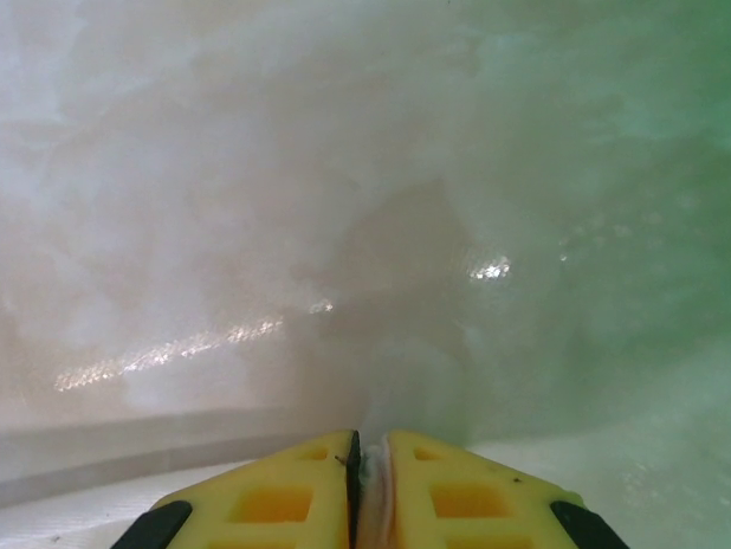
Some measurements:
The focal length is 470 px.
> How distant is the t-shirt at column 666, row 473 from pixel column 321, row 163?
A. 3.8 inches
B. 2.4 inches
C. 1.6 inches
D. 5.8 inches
A
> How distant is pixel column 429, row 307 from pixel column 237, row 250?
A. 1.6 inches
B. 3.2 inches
A
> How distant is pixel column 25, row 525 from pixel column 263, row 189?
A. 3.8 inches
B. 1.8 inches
A
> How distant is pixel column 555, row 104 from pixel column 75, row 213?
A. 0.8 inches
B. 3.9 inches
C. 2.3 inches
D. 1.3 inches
B
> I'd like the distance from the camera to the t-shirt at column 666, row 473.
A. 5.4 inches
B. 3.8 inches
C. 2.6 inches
B
